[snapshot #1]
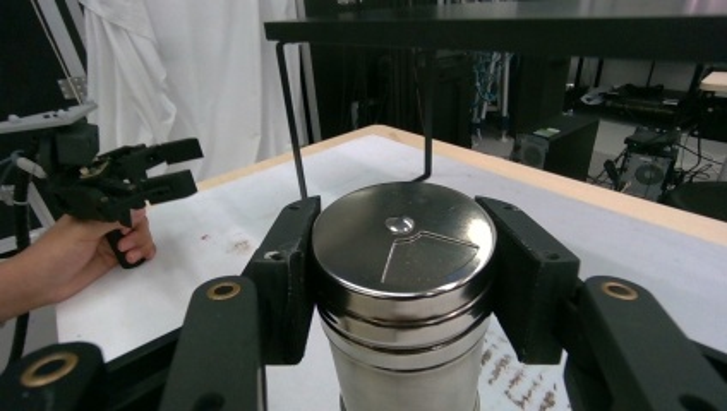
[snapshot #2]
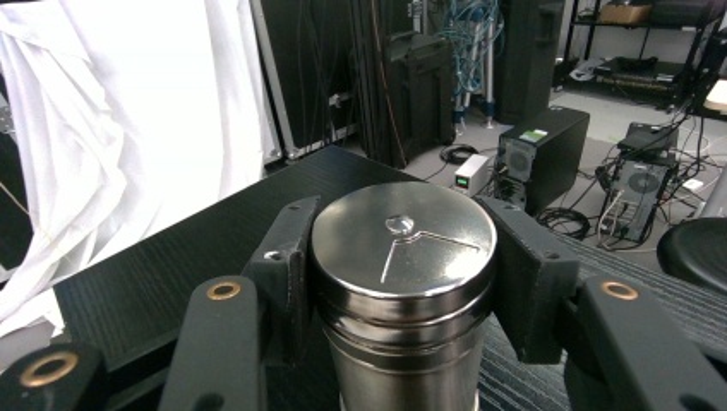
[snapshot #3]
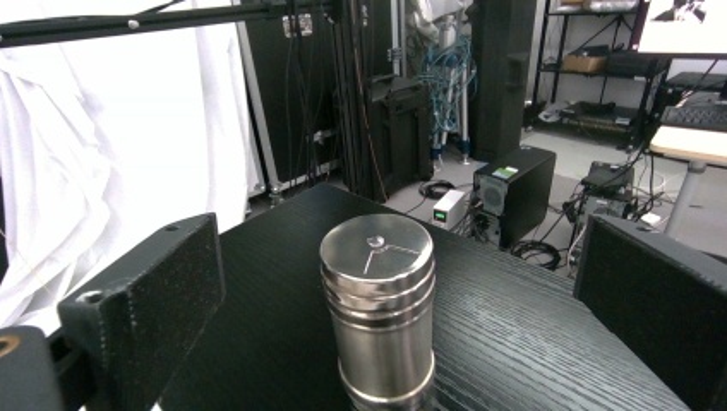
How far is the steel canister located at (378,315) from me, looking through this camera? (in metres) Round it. 0.13
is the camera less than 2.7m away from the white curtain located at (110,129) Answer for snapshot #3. yes
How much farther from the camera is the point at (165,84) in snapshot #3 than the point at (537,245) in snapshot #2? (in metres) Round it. 1.44
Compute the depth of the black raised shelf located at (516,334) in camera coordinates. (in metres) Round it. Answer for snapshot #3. 0.19
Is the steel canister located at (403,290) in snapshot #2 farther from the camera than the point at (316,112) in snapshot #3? no
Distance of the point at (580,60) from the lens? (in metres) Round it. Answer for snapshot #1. 2.84
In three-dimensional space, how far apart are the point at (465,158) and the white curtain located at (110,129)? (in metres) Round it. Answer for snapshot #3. 1.93
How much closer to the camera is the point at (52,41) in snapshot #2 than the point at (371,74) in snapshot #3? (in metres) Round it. 0.98
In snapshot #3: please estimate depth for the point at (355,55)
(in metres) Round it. 1.24
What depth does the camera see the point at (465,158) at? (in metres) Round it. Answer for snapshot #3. 2.44
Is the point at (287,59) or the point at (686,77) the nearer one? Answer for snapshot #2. point at (287,59)
